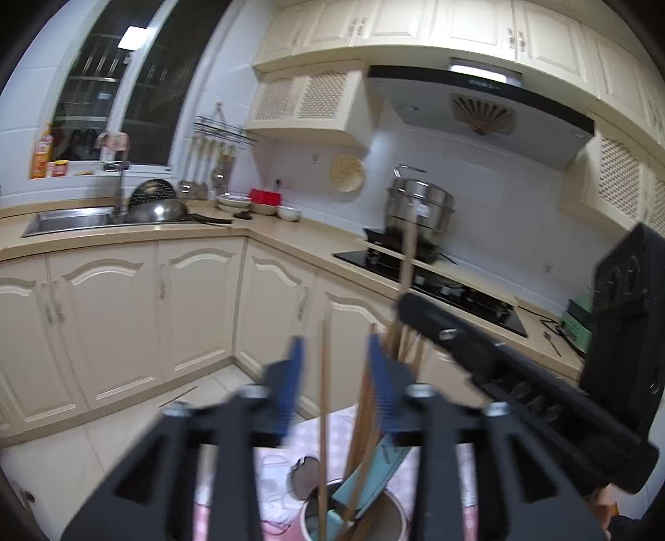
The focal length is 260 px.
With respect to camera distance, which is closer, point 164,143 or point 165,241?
point 165,241

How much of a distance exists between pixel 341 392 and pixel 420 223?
723 millimetres

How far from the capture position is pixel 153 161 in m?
1.052

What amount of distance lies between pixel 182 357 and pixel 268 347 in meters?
0.417

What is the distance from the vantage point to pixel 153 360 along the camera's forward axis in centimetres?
83.6

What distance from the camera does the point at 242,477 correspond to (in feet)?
0.150

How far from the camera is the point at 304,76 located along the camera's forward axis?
109.8cm

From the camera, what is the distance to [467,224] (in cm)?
113.5

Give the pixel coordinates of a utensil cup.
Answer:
(353, 516)

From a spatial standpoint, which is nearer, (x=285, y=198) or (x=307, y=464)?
(x=307, y=464)

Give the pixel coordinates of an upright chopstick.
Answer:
[323,416]

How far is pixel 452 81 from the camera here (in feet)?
2.021

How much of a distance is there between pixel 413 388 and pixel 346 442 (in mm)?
285

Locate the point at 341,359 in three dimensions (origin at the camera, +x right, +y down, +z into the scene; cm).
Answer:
(2.5, 29.9, 91.8)

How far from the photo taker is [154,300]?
77.9 centimetres

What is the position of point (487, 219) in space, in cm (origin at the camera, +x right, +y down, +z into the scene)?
(74.8, -28.9, 107.7)

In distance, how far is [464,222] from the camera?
1141mm

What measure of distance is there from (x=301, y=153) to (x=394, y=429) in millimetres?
1727

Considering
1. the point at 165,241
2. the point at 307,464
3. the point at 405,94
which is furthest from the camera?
the point at 405,94
